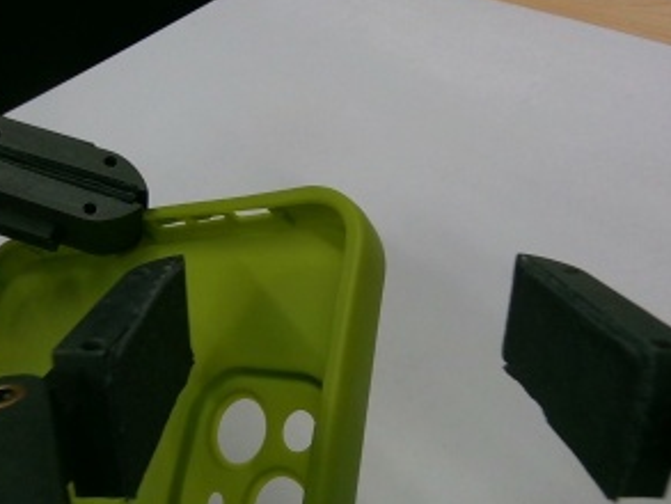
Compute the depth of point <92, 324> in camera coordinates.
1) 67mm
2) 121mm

1

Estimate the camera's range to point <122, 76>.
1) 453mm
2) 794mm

1

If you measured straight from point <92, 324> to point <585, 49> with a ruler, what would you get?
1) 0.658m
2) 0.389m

2

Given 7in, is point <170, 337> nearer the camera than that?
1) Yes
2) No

1

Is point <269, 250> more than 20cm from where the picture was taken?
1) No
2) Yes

1

